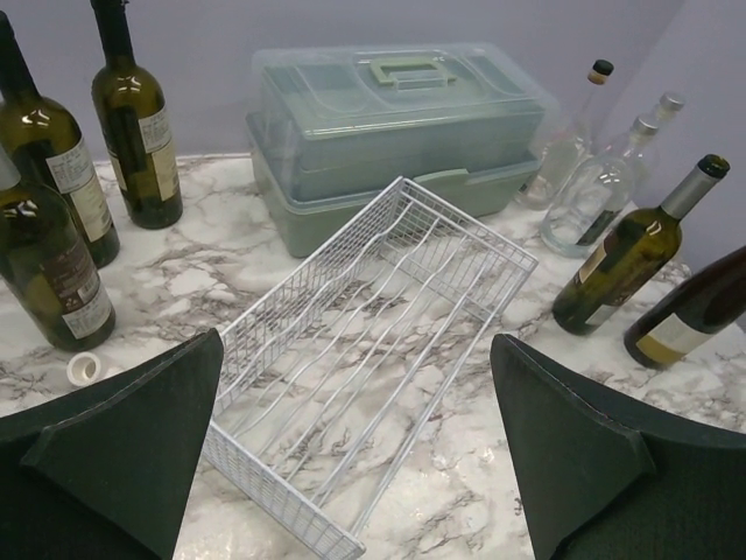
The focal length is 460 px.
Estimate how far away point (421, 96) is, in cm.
59.4
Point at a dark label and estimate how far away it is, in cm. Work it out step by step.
Pixel: (589, 238)
Edges: (583, 245), (611, 211)
Size in pixels = √((611 - 583)² + (245 - 211)²) = 44 px
Physical size ≈ 7.1 cm
Distance from the camera = focal length · physical size / size in pixels = 460 · 7.1 / 44 = 74.2 cm
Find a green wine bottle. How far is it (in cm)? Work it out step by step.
Pixel: (646, 239)
Edges: (560, 325), (725, 160)
Size in pixels = √((725 - 560)² + (325 - 160)²) = 233 px
Physical size ≈ 28.9 cm
Distance from the camera = focal length · physical size / size in pixels = 460 · 28.9 / 233 = 57.1 cm
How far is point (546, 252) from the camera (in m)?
0.769
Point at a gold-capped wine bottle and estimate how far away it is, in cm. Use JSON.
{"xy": [48, 268], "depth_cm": 40.8}
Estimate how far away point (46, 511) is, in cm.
7.0
